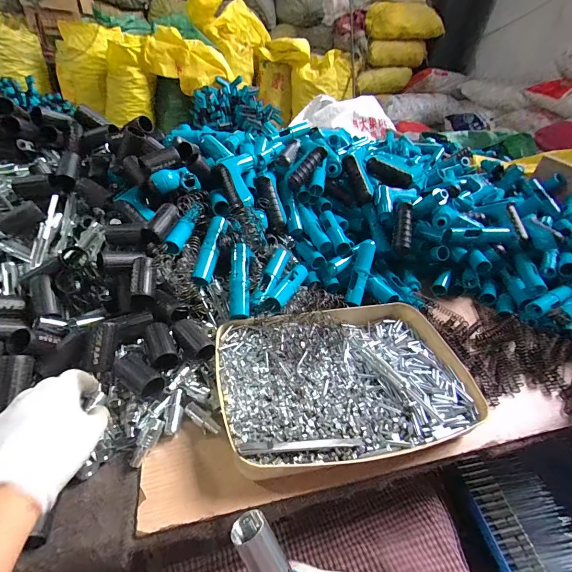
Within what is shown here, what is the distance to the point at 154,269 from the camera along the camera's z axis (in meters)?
0.47

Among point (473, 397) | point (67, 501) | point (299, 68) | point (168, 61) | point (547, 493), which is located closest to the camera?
point (67, 501)

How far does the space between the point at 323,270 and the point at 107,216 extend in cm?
39.5

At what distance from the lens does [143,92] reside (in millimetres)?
2350

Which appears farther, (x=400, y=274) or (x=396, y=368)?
(x=400, y=274)

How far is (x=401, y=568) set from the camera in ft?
1.38

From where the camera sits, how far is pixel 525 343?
0.55 m

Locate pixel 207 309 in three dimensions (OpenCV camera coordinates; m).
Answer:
(-0.122, 0.036, 0.495)

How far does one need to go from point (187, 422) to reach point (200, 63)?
8.432 feet

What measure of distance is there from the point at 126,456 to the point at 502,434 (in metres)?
0.49

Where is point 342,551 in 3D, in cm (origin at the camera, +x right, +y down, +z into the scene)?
(7.6, 35.9, 43.5)

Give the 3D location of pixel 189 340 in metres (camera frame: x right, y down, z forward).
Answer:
(-0.133, 0.076, 0.445)

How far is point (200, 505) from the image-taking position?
33.6cm

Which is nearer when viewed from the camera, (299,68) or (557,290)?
(557,290)

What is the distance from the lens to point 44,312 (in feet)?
1.45

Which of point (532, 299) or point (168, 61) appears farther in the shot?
point (168, 61)

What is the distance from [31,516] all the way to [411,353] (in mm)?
472

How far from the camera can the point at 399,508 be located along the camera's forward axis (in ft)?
1.55

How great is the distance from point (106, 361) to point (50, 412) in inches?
4.11

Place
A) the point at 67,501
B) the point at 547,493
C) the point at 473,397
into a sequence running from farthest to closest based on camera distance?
the point at 547,493, the point at 473,397, the point at 67,501

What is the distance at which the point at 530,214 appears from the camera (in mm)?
702

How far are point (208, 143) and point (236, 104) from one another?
1913 millimetres

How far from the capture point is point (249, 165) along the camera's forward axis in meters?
0.60
